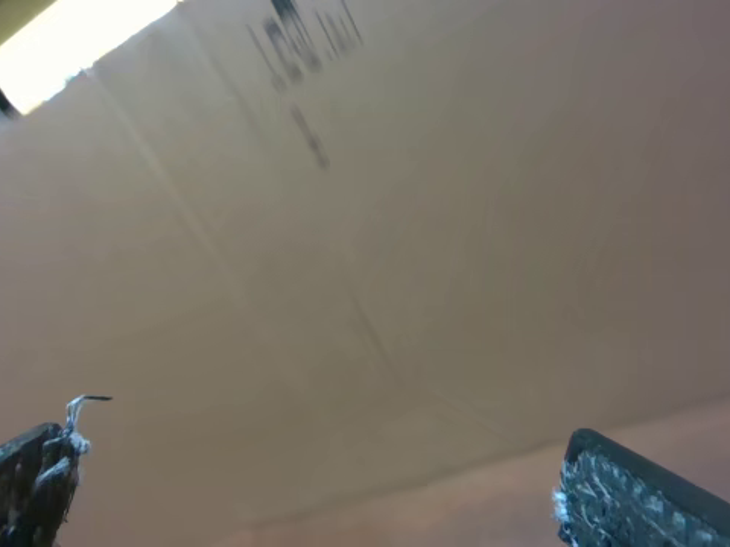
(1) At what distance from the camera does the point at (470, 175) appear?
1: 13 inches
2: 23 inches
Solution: 2
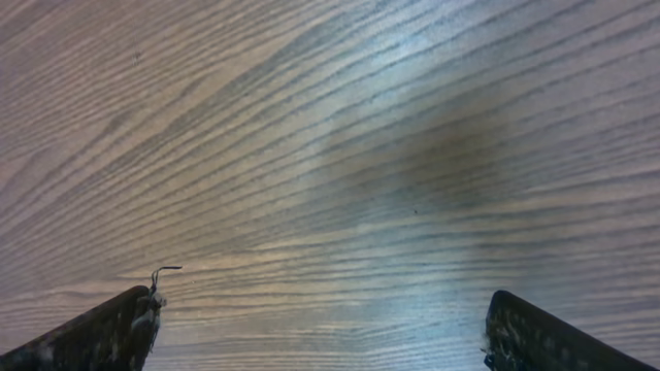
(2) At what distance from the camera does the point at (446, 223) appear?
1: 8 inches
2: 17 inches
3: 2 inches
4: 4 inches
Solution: 1
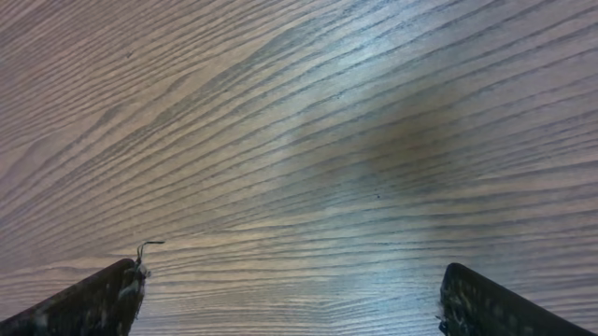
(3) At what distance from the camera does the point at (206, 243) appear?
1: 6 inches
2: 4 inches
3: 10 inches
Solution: 3
